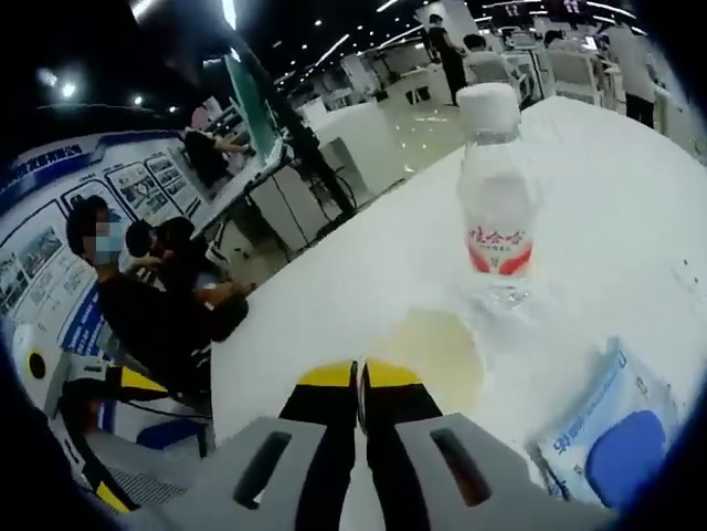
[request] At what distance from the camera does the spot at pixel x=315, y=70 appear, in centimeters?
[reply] Somewhere near 381.0 centimeters.
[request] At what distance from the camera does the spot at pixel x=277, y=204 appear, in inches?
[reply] About 61.8 inches.
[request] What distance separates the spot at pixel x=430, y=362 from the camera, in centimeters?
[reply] 17.8 centimeters or so.
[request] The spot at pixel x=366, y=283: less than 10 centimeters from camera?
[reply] no
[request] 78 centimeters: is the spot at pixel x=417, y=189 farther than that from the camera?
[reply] no
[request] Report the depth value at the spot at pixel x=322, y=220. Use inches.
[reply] The depth is 69.7 inches.
